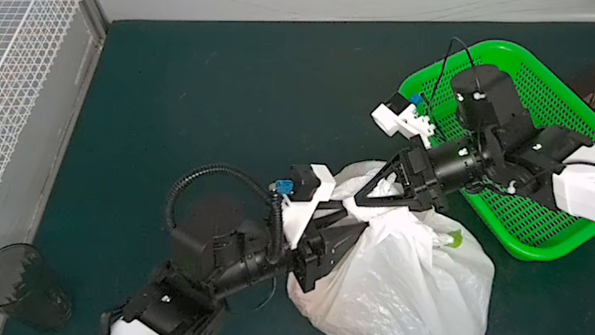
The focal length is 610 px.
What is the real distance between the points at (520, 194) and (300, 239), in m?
0.240
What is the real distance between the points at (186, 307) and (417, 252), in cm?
25.5
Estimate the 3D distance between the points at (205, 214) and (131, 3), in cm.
74.9
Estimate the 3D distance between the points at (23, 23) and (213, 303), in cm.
37.7
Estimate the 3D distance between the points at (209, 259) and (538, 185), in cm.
33.7
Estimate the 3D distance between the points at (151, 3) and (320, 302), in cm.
73.4
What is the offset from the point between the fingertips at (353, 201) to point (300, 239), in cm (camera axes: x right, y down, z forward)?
-5.6, 2.8, -6.5
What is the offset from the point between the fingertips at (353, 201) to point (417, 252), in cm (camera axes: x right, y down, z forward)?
7.4, 5.1, -3.3
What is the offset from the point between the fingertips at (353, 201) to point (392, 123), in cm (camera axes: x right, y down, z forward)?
4.8, -9.3, 2.4
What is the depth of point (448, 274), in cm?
72.4
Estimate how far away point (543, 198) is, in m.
0.621
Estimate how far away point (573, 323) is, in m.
0.857
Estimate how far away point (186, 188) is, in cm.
55.1
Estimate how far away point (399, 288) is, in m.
0.717
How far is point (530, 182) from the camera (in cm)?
61.5
